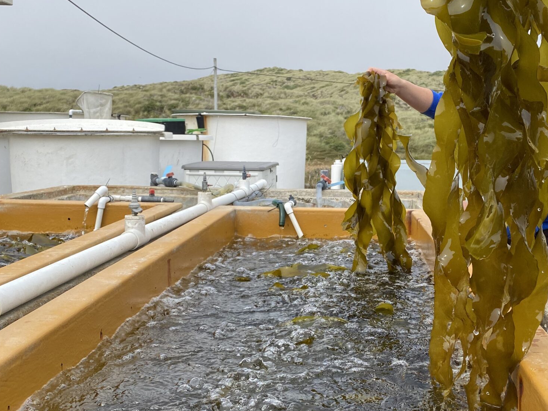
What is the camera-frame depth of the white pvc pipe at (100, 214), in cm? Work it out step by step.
Edges: (106, 195), (94, 230)
Physical size parallel to the image plane: about 25.3 cm
Apparent size = sqrt((106 - 94)^2 + (230 - 195)^2) = 37 px
Focal length: about 560 px
Depth = focal length * physical size / apparent size = 560 * 25.3 / 37 = 382.9 cm
